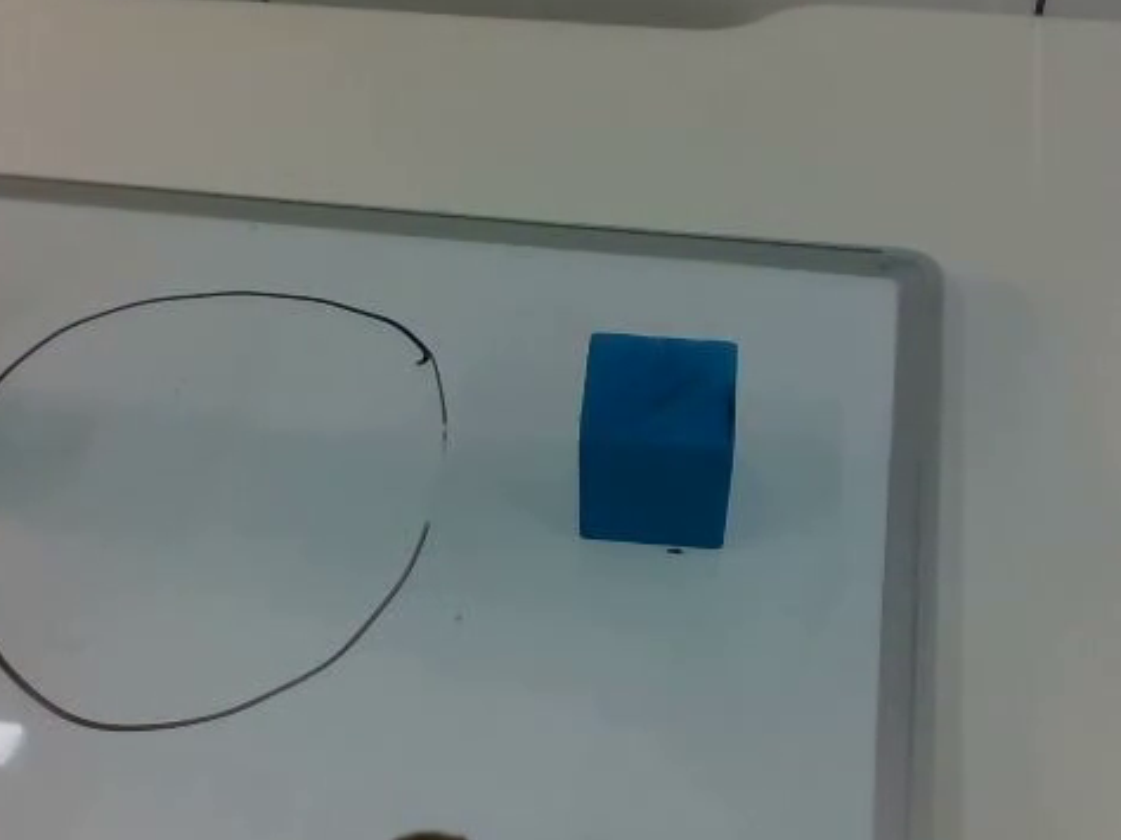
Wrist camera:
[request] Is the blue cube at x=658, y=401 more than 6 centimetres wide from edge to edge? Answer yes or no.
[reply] No.
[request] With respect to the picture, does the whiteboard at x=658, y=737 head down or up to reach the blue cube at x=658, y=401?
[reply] up
